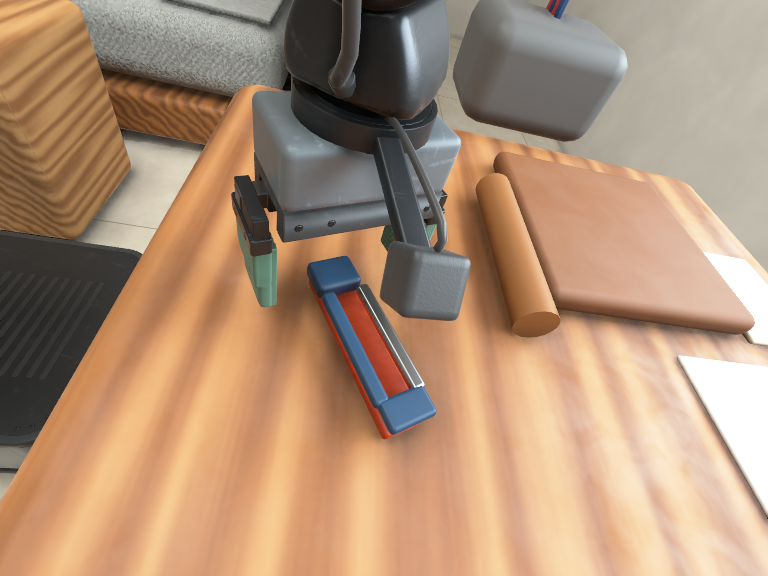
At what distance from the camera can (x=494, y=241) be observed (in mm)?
344

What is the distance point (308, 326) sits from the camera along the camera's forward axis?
26.7 centimetres

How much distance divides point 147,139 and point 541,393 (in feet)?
6.003

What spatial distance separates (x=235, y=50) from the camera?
131.3 cm

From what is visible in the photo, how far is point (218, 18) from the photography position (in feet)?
4.223

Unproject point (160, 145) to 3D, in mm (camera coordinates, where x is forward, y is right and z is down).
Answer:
(1557, -926, -591)

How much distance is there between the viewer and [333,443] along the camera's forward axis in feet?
0.723

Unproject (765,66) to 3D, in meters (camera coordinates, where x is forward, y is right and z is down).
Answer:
(1.305, 1.325, -0.769)

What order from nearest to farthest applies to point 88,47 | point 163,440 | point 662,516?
point 163,440
point 662,516
point 88,47

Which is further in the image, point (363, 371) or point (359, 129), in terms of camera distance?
point (363, 371)

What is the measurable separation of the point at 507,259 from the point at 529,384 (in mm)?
105

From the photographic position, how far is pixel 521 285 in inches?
11.74

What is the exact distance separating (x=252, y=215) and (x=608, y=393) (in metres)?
0.284

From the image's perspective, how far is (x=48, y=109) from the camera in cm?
96.8

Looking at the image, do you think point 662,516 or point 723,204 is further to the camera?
point 723,204

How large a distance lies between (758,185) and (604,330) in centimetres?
148.1

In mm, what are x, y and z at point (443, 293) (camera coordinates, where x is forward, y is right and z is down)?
(129, 20, 2)

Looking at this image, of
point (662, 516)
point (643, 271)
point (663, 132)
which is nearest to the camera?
point (662, 516)

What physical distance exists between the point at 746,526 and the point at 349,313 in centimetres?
29.6

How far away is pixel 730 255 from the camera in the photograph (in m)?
0.467

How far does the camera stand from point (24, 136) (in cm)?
91.1

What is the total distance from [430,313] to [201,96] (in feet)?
5.528

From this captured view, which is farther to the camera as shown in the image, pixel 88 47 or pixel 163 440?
pixel 88 47
